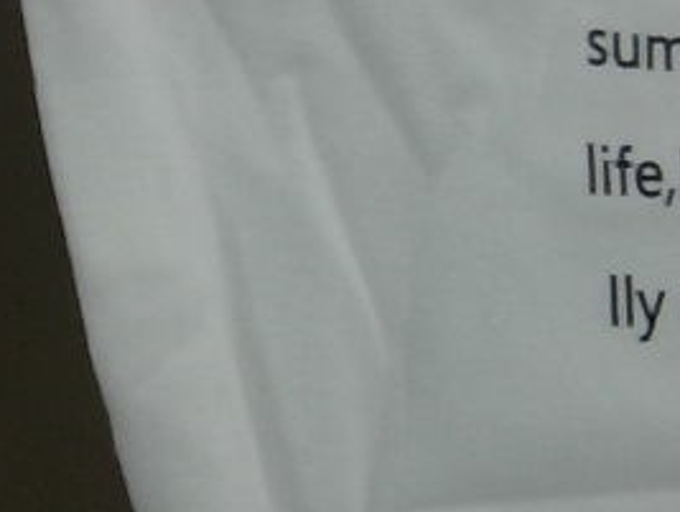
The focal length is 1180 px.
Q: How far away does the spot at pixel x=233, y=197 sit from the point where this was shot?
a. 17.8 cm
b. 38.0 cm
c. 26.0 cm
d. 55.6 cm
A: a
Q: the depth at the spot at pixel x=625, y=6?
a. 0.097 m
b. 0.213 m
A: b
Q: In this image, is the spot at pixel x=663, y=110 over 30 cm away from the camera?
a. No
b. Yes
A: a
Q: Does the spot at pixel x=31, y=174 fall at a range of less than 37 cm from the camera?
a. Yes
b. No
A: a
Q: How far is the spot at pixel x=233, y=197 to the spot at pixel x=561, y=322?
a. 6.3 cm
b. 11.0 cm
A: a
